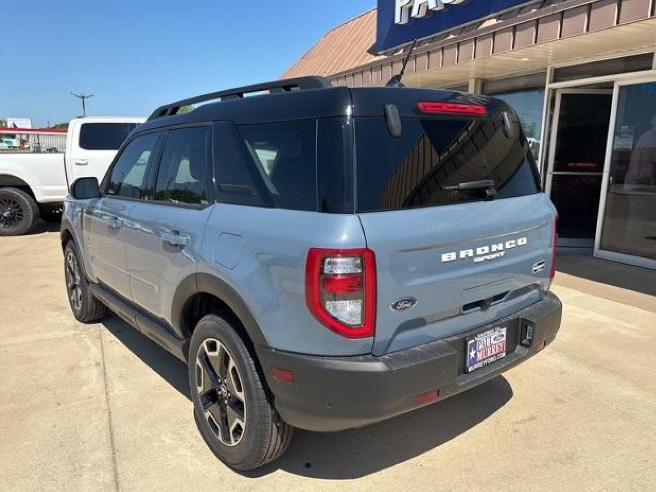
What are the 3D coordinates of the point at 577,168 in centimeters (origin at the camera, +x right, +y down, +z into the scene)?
(373, -117, 764)

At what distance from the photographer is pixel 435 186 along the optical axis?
7.54 ft

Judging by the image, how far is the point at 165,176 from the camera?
3.08m

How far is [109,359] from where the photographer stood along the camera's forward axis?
3.86 meters

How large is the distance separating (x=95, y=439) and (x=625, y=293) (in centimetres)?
508

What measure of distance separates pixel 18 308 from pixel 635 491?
536 cm

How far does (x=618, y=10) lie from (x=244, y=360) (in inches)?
190

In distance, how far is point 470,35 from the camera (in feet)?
21.5

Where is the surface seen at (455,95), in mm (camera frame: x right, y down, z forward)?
(627, -743, 2516)

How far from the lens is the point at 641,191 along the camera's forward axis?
649 centimetres

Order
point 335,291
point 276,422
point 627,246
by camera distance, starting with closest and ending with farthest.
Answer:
1. point 335,291
2. point 276,422
3. point 627,246

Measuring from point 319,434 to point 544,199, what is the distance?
1842mm

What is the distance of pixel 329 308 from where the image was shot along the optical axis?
1.98m

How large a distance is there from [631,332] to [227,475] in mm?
3558

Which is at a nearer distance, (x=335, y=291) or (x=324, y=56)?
(x=335, y=291)

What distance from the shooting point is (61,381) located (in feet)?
11.5

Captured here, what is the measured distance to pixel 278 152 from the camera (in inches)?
91.2

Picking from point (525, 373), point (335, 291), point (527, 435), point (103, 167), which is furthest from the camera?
point (103, 167)

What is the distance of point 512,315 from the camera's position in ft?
8.55

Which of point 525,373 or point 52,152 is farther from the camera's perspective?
point 52,152

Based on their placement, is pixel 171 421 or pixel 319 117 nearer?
pixel 319 117

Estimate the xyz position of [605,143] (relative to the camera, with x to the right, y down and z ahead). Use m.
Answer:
(4.07, -1.51, 7.47)

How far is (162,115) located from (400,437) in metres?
2.70
